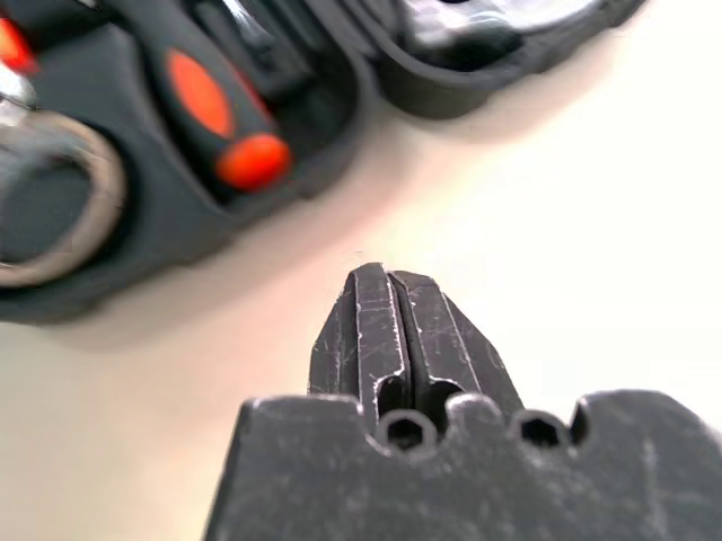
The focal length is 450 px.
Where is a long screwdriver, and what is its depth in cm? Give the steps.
Pixel: (221, 117)
Opposite edges: (165, 108), (227, 62)
Size in pixels = sqrt((227 - 165)**2 + (108 - 62)**2) = 77 px
Physical size ~ 2.5 cm
Depth = focal length * physical size / size in pixels = 450 * 2.5 / 77 = 14.6 cm
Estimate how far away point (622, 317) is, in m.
0.145
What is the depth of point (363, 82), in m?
0.143
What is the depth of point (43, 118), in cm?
13.4
